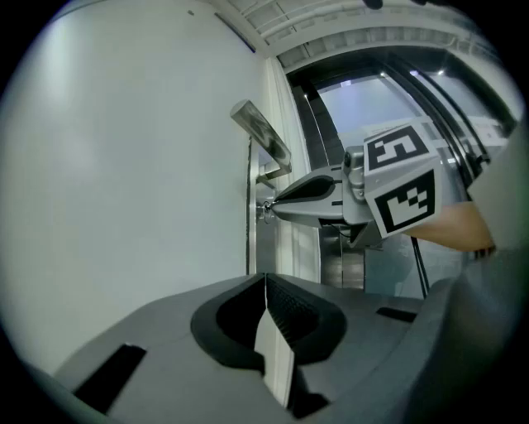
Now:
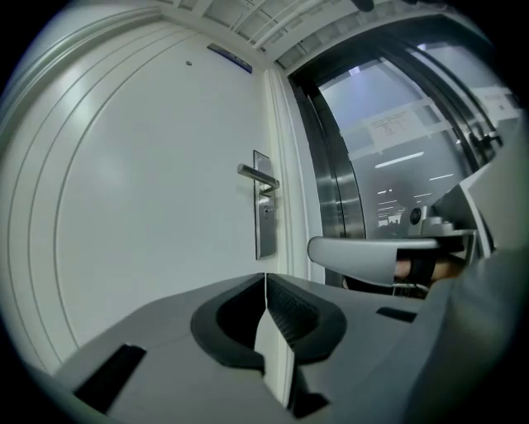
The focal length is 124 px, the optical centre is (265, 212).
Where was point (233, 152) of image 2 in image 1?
[222, 108]
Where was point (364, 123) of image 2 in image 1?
[364, 132]
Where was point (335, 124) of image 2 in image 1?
[333, 129]
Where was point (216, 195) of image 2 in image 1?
[174, 164]
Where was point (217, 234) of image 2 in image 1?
[164, 258]
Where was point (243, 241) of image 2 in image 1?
[223, 270]
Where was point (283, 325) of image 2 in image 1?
on the gripper
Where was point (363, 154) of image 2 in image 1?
hidden
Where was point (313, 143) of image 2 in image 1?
[311, 143]
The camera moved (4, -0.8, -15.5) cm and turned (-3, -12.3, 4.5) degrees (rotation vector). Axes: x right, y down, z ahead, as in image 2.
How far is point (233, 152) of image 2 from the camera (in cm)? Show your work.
Same point in image 1: (222, 108)
Lens distortion: too large to triangulate
Depth by eye ≈ 32.3 cm
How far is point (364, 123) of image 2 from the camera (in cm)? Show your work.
Same point in image 1: (364, 132)
Lens distortion: too large to triangulate
Depth by eye ≈ 52.9 cm
